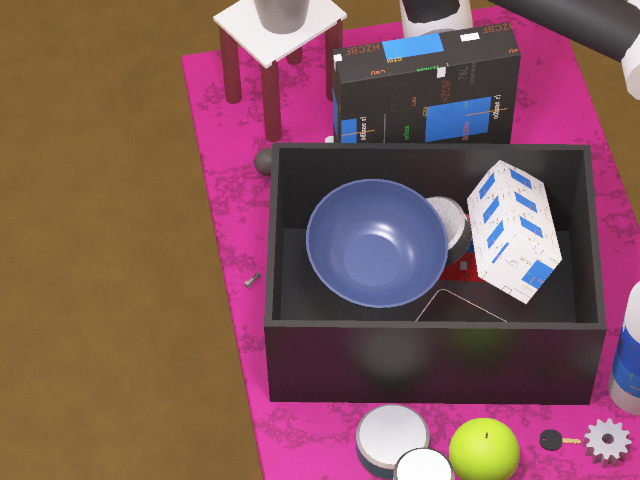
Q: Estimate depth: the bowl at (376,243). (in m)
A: 2.00 meters.
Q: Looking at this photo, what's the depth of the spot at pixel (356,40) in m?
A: 2.35 meters.
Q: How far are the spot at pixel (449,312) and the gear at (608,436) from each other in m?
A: 0.25 meters.
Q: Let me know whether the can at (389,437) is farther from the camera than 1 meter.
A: Yes.
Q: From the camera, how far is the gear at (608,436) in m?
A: 1.98 meters.
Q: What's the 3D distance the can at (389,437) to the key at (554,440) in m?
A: 0.20 meters.
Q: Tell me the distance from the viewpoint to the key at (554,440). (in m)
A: 1.99 meters.
